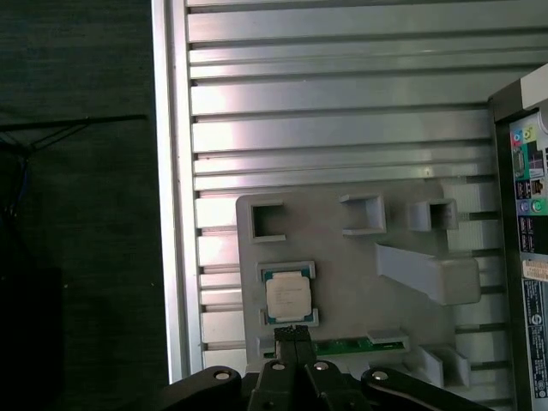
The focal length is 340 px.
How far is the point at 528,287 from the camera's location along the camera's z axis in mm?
343

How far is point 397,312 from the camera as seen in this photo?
35.1 centimetres

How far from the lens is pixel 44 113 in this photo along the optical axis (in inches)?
48.21

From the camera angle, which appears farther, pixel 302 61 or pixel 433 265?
pixel 302 61

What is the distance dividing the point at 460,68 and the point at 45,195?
4.342 feet

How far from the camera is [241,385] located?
0.108m

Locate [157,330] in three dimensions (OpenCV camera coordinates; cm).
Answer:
(-41.0, 44.0, 118.2)

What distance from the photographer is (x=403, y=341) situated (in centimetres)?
32.6

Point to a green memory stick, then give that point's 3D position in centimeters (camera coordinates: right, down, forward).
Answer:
[351, 346], at (7.6, 13.9, 33.4)

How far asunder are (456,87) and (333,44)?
0.465 feet

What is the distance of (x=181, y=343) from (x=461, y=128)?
376 millimetres

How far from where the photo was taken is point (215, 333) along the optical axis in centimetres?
35.3

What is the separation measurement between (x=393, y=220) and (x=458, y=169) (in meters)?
0.092

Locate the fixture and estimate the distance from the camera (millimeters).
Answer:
(359, 284), 352 millimeters

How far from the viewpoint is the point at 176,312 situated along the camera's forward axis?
35.2cm

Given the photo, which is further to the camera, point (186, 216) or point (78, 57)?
point (78, 57)

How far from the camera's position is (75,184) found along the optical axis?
3.964 ft

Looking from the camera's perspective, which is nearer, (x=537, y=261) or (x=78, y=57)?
(x=537, y=261)

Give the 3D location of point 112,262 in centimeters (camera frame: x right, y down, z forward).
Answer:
(-57.0, 20.0, 119.1)
